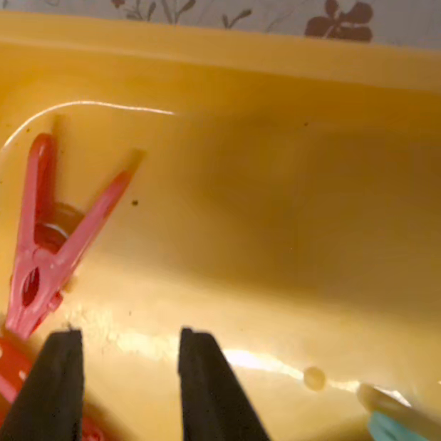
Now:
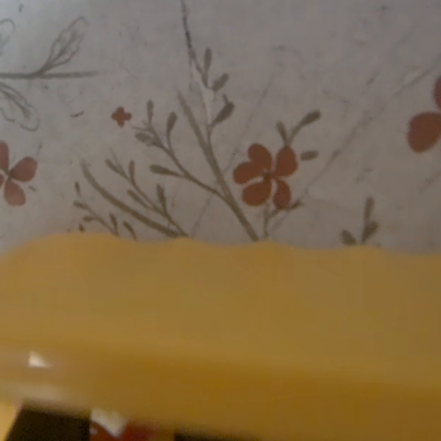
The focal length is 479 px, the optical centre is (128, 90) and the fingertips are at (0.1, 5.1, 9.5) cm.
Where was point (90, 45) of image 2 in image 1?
out of view
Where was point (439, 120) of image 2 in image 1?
[326, 22]
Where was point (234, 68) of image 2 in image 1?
out of view
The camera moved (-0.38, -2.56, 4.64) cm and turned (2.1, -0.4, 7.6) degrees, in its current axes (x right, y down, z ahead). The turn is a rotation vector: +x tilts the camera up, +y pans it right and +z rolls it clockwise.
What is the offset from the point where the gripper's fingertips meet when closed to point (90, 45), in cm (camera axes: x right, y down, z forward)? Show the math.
Same point in image 1: out of view, so can't triangulate
Depth ≈ 10.8 cm
Right of the camera = (x − centre x) × depth / focal length = (90 − 128) × 10.8 / 479 = -0.9 cm
Down from the camera = (y − centre y) × depth / focal length = (45 − 90) × 10.8 / 479 = -1.0 cm
From the fingertips = (right, down, depth) − fingertips = (-0.9, -1.0, 10.8) − (0.1, 5.1, 9.5) = (-1.0, -6.1, 1.3) cm
Between the fingers? no
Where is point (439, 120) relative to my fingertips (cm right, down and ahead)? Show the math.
Same point in image 1: (326, 22)
Lens distortion: small
Corrected for the turn = (326, 22) rotated by (-2.1, 0.4, -7.6) degrees = (319, 14)
Disparity in x = 319 − 439 = -120 px
Pixels from centre = 319 − 128 = 191 px
Depth = (focal length × move right − pixels from centre × move ahead) / disparity = (479 × (-0.38) − 191 × 4.64) / (-120) = (-182.02 − 886.24) / (-120) = -1068.26 / (-120) = 8.9 cm
Right of the camera = (x − centre x) × depth / focal length = (439 − 128) × 8.9 / 479 = 5.8 cm
Down from the camera = (y − centre y) × depth / focal length = (120 − 90) × 8.9 / 479 = 0.6 cm
From the fingertips = (right, down, depth) − fingertips = (5.8, 0.6, 8.9) − (0.1, 5.1, 9.5) = (5.7, -4.5, -0.6) cm
Between the fingers? no
